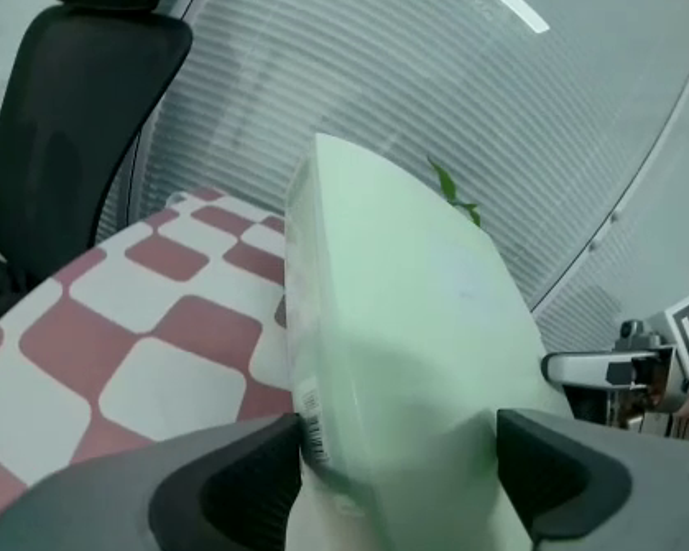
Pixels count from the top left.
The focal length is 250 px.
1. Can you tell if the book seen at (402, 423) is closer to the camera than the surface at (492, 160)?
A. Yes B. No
A
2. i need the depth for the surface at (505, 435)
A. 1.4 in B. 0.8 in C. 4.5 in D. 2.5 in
D
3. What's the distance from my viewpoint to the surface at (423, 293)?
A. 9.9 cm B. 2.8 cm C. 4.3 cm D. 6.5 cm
A
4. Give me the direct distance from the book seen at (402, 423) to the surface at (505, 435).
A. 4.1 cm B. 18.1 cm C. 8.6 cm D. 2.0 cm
A
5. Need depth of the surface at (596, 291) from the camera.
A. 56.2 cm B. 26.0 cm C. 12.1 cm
A
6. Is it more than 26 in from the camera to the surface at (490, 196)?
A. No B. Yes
A
